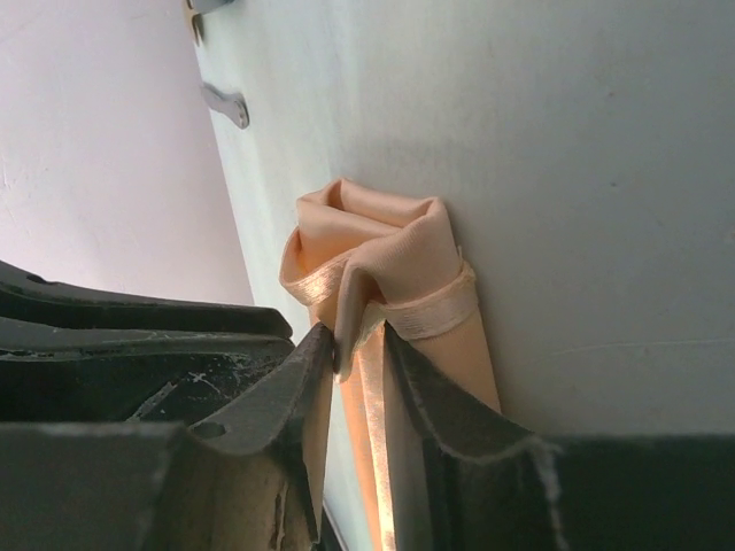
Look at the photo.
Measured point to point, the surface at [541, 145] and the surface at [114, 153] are 21.1 in apart.
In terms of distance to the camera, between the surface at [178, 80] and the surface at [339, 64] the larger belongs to the surface at [178, 80].
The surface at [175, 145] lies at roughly 21.1 in from the camera.
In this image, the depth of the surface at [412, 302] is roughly 4.4 in.
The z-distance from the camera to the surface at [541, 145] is 3.2 in.
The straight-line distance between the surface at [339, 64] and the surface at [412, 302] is 3.2 in.
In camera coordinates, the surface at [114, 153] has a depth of 20.3 in.
